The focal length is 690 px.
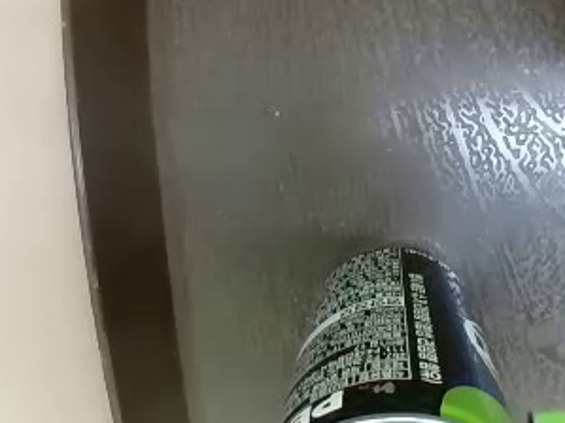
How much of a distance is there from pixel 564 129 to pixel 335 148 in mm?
74

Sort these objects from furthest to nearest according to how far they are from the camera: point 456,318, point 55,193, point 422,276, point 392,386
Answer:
point 55,193 > point 422,276 > point 456,318 > point 392,386

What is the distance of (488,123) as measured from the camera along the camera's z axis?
0.682ft

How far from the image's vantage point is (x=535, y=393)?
8.84 inches

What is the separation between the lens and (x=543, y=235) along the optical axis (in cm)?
21.3

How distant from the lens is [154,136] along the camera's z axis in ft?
0.725

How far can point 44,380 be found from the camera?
24.8 centimetres

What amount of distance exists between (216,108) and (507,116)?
0.092 metres

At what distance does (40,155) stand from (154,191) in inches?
1.74

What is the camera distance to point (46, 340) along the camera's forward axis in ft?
0.800

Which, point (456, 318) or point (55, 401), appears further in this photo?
point (55, 401)

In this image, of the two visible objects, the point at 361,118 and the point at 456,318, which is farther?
the point at 361,118

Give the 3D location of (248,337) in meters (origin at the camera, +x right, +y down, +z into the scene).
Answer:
(-0.012, 0.043, 0.231)

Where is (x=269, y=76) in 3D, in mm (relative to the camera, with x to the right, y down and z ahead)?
(-5, -42, 213)

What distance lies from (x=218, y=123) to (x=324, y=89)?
0.116 feet

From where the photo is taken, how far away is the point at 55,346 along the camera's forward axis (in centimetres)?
24.4

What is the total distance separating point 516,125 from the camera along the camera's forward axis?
0.207 m
